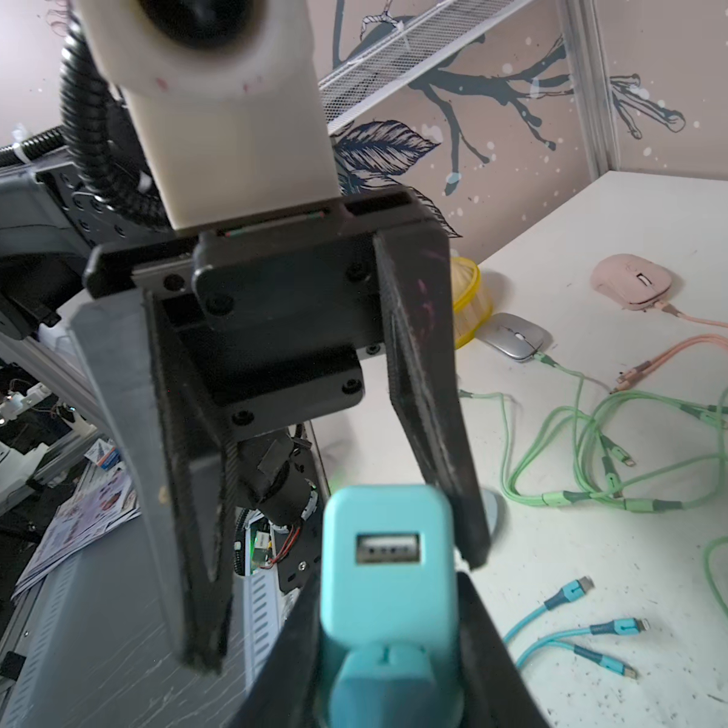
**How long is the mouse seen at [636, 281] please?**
About 89 mm.

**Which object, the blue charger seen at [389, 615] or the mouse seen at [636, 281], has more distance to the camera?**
The mouse.

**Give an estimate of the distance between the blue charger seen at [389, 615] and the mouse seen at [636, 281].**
About 534 mm.

